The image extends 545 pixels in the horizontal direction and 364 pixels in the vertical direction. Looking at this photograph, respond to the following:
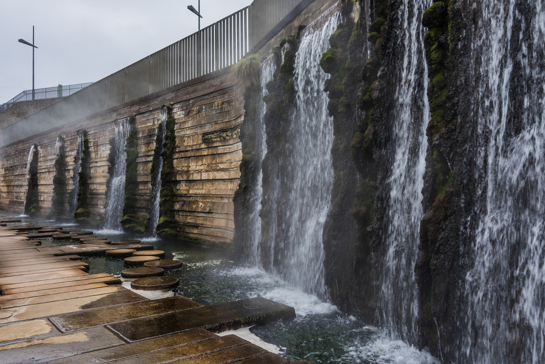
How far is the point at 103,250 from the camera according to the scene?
851 centimetres

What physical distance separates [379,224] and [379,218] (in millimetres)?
66

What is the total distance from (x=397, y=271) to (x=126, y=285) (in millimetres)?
3520

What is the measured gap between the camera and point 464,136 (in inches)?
146

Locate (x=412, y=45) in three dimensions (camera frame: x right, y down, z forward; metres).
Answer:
(1.53, -1.50, 4.50)

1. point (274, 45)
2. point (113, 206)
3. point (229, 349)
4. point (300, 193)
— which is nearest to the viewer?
point (229, 349)

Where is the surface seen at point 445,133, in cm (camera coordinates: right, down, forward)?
(158, -45, 381)

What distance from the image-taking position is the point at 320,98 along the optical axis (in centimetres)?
668

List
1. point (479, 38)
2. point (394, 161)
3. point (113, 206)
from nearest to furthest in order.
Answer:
point (479, 38)
point (394, 161)
point (113, 206)

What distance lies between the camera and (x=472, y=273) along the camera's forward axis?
3.53 metres

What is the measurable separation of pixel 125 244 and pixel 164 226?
2401mm

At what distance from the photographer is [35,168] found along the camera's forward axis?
2272 cm

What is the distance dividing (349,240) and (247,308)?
1.63 metres

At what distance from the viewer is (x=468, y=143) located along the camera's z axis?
367 centimetres

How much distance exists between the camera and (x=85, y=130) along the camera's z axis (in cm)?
1773

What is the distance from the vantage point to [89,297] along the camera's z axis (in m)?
4.75

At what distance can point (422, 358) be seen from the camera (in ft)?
12.4

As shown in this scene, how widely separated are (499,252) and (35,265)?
6.57 metres

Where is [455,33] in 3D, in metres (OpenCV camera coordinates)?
(1.68, -1.37, 3.80)

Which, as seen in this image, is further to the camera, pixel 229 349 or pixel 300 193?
pixel 300 193

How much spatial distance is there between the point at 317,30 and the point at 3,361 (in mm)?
6106

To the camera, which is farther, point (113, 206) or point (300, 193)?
point (113, 206)

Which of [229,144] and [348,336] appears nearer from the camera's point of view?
[348,336]
